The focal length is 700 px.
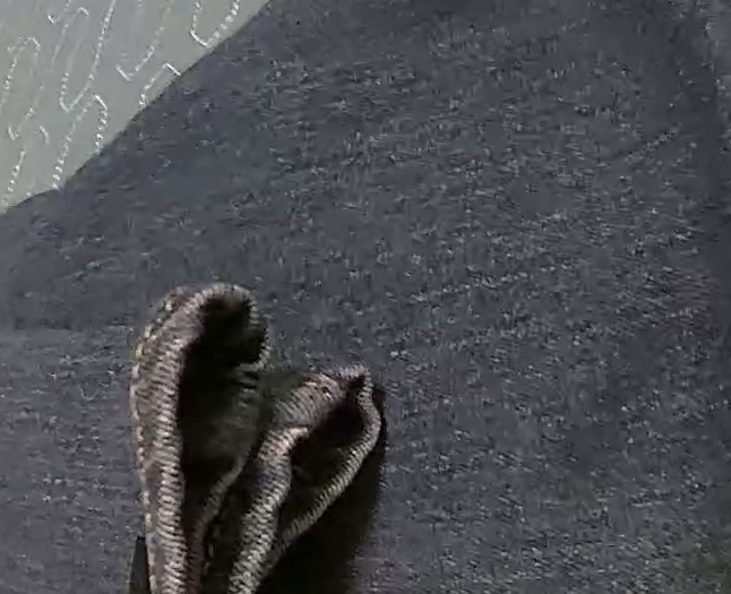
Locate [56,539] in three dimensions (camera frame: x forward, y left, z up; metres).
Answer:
(0.147, 0.072, -0.057)

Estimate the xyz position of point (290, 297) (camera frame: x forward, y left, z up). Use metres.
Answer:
(0.138, 0.015, 0.000)

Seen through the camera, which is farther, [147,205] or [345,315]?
[147,205]

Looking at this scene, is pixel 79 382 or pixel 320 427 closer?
pixel 320 427

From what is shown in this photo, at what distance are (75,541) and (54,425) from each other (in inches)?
1.21

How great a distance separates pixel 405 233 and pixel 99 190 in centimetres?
9.1

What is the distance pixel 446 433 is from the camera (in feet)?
0.376

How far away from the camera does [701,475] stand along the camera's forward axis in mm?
94

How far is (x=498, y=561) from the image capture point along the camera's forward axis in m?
0.104

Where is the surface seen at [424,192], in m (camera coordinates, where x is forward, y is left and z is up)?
(0.130, -0.011, 0.019)

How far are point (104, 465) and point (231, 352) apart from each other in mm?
54

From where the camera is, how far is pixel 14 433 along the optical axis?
16.5cm

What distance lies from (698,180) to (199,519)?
0.317ft

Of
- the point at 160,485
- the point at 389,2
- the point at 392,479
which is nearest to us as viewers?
the point at 160,485

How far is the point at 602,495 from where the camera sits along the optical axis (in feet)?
0.326

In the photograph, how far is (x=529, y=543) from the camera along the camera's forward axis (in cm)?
10.2

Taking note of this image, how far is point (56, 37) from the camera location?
281 mm

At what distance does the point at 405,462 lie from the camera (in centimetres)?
11.7

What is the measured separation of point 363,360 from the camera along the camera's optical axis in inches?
5.00

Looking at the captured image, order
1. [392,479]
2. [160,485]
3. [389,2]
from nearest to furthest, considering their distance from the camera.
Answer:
[160,485] < [392,479] < [389,2]

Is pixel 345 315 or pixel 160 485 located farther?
pixel 345 315
